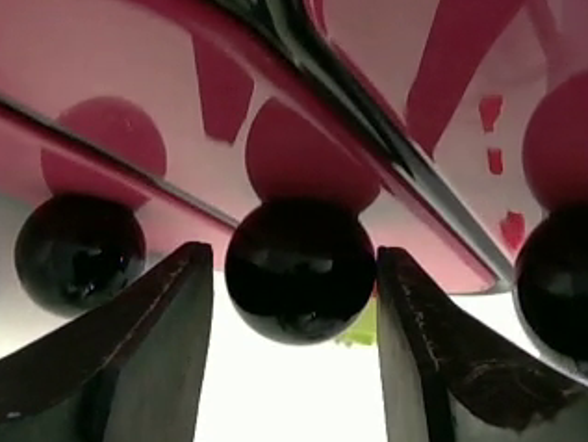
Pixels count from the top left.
Prompt: For this image, determine the depth of the spot at <314, 88>.
Response: About 101 millimetres

Prompt: Can you tell how far the spot at <525, 316> is from the camera?
Response: About 126 millimetres

Prompt: Say whether the spot at <562, 110> is located less than 160 millimetres from the camera that shot this. Return a boolean.
Response: True

